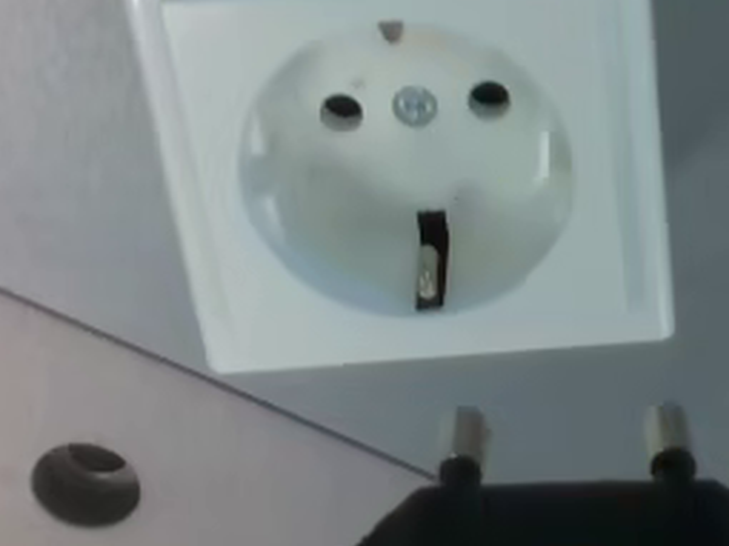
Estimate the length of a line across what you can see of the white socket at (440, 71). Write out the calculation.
Actual size ≈ 5.9 cm
Endpoints: (151, 98), (652, 53)
Size in pixels = √((652 - 151)² + (98 - 53)²) = 503 px
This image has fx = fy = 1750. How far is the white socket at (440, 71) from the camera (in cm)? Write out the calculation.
Distance from the camera = focal length · actual size / size in pixels = 1750 · 5.9 / 503 = 20.5 cm
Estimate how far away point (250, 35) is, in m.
0.201
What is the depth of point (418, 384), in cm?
28.3
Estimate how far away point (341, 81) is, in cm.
22.0
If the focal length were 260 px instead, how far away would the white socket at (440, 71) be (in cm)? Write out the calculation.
Distance from the camera = focal length · actual size / size in pixels = 260 · 5.9 / 503 = 3.0 cm
